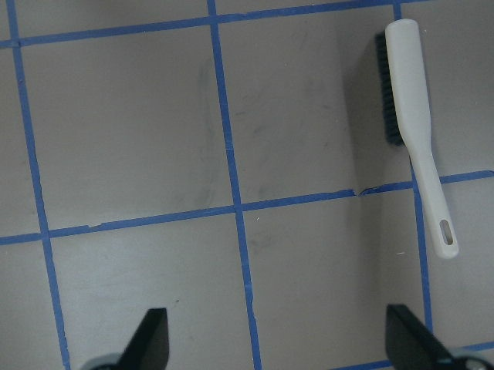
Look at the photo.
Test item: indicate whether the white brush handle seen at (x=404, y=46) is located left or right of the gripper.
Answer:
Right
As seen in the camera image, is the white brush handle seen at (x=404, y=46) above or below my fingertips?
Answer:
Above
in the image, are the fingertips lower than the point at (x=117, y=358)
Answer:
No
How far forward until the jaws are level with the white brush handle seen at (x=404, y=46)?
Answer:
10.9 inches
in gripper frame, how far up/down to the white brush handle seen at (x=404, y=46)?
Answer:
Up by 7.7 inches
